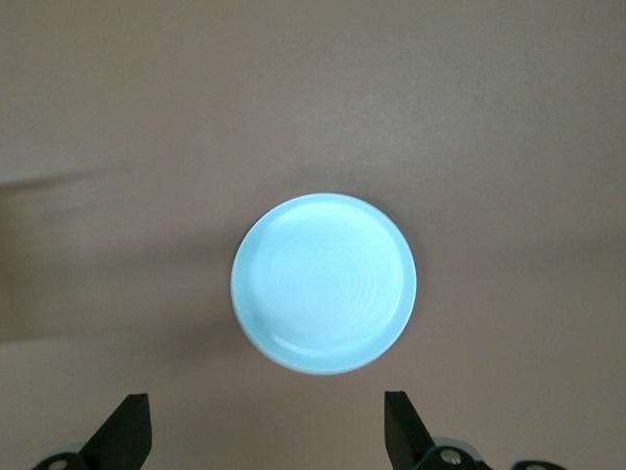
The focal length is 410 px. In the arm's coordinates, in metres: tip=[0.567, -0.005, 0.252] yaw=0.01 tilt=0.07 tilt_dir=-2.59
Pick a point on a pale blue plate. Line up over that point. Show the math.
Pale blue plate: pixel (325, 277)
Spot straight below the gripper: (297, 272)
Offset right in the image ≈ 0.029 m
Offset up in the image ≈ -0.005 m
Image right, in the arm's axes = (cos(yaw), sin(yaw)) = (cos(0.01), sin(0.01)) = (1.000, 0.010)
Image up, in the arm's axes = (-sin(yaw), cos(yaw)) = (-0.010, 1.000)
Move = offset right · image right + offset up · image up = 0.029 · (1.000, 0.010) + (-0.005) · (-0.010, 1.000) = (0.029, -0.005) m
Target = tip + move = (0.567, -0.005) + (0.029, -0.005) = (0.596, -0.010) m
Distance to move = √(0.029² + (-0.005)²) = 0.029 m
Already lined up (within 0.02 m)? 0.029 ≥ 0.02, so no
